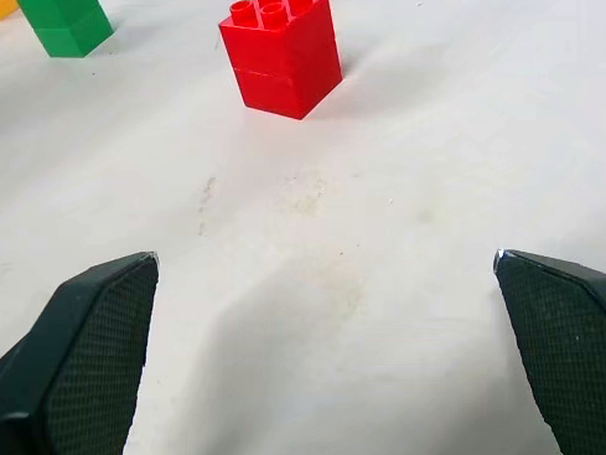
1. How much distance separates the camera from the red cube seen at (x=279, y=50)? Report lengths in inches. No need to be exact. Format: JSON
{"result_in": 7}
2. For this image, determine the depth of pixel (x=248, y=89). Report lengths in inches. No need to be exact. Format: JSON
{"result_in": 8}
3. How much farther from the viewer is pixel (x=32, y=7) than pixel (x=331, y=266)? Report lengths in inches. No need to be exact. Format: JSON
{"result_in": 5}
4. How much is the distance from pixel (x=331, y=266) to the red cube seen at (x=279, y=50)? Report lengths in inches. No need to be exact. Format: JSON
{"result_in": 3}
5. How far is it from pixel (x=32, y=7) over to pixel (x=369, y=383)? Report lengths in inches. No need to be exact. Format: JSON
{"result_in": 11}
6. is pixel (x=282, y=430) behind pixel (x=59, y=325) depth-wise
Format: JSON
{"result": true}
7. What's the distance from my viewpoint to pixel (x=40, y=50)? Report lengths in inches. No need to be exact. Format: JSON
{"result_in": 12}
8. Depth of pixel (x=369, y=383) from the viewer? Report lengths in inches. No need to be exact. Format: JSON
{"result_in": 4}
